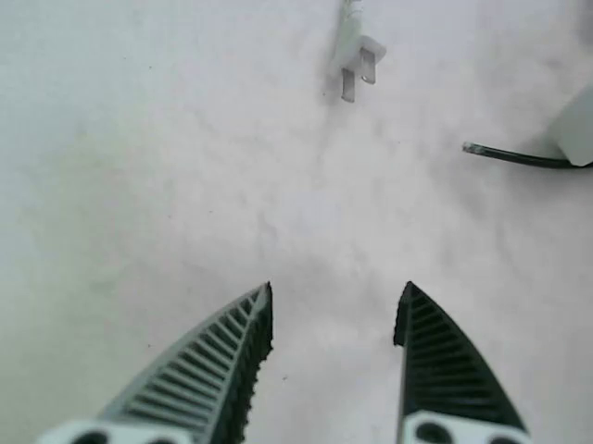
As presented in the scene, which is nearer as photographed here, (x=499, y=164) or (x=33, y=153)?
(x=499, y=164)

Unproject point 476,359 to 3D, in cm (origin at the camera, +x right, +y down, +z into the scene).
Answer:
(4.0, 3.0, 9.5)

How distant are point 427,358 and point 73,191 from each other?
163 millimetres

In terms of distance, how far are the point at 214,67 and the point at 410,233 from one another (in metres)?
0.109

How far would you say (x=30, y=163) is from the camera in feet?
0.631

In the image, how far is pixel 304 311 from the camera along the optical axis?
0.528 ft

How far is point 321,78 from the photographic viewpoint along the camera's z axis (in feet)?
0.564

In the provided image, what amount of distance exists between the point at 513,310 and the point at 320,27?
0.437 feet

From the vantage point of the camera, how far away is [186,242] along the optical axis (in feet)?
0.568

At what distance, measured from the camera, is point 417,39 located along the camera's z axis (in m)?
0.166

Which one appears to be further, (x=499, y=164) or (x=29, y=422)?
(x=29, y=422)

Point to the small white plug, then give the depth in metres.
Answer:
[357, 56], 0.163 metres

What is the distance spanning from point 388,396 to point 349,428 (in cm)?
1.8

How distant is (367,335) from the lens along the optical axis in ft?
0.510

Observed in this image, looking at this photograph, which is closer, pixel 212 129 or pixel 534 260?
pixel 534 260

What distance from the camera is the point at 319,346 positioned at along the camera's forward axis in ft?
0.518

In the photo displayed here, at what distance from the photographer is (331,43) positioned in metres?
0.173

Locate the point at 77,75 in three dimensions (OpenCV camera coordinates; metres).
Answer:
(-0.102, -0.070, 0.194)
